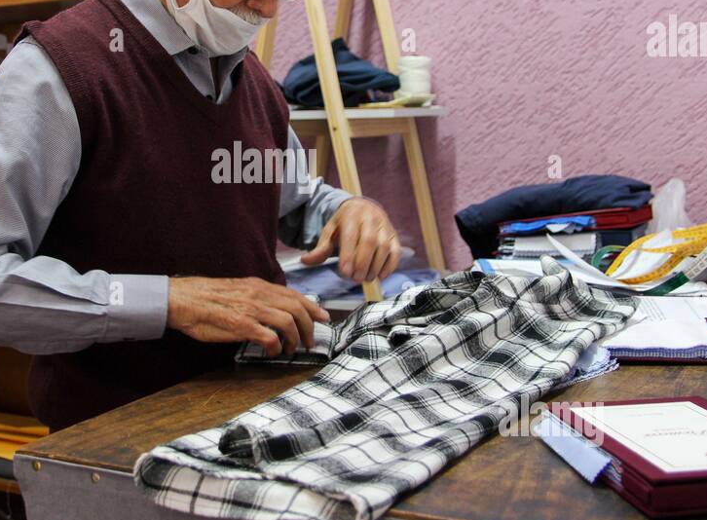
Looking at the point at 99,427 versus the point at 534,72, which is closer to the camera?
the point at 99,427

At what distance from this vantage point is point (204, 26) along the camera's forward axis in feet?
5.00

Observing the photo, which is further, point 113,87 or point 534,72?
point 534,72

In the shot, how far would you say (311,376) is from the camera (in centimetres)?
130

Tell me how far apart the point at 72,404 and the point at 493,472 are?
79 cm

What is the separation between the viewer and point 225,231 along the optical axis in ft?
5.26

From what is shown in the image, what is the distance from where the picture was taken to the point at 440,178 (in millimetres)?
2644

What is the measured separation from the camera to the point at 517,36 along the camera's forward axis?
2.52 m

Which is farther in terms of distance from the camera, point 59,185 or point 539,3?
point 539,3

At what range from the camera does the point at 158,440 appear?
3.45 feet

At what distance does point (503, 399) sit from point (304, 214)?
31.6 inches

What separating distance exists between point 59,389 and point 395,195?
1.34 meters

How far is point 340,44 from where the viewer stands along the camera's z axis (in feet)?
8.39

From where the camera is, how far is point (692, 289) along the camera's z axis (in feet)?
6.09

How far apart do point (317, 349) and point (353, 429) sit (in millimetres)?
355

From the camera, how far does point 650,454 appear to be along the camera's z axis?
3.05ft

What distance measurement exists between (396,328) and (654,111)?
1352 millimetres

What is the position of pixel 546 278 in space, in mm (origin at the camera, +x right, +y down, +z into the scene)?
(272, 26, 1491)

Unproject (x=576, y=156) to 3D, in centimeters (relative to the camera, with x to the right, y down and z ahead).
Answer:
(53, -25, 250)

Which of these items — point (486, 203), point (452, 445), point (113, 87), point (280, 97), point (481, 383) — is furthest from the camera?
point (486, 203)

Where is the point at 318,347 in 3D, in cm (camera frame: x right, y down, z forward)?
(-5, 12, 139)

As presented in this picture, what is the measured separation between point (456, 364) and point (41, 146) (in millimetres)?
614

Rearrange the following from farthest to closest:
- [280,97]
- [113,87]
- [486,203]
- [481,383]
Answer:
[486,203]
[280,97]
[113,87]
[481,383]
